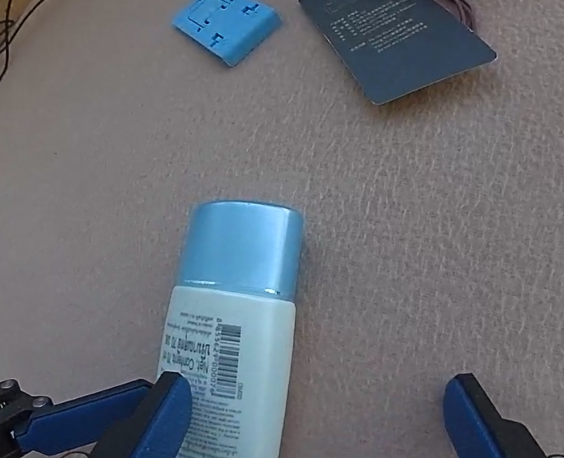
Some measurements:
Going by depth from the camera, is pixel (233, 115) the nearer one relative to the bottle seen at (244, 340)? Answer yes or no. No
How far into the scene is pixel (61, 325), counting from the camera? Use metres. 0.199 metres
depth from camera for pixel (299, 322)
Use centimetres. 14.1 centimetres
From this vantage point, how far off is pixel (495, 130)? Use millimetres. 131 millimetres
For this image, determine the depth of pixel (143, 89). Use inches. 9.0 inches
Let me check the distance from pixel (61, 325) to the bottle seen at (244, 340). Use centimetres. 13.5 centimetres
